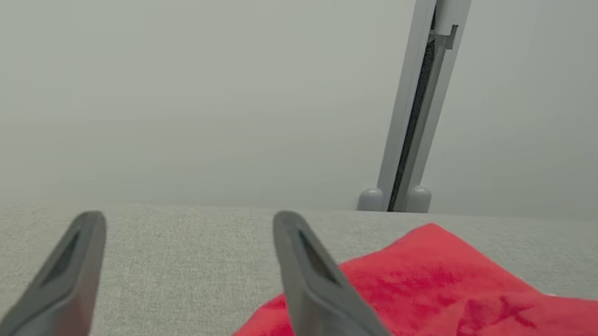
How far away does the surface at column 128, row 244 sit from the point where this was shot (m)? About 0.344 m.
Depth estimate for the surface at column 304, row 104, please. [m] About 0.719 m.
dist the surface at column 389, row 2 to the surface at column 304, row 104 (m)? About 0.180 m.
between the surface at column 526, row 59 and the surface at column 121, row 292 which is further from camera The surface at column 526, row 59.
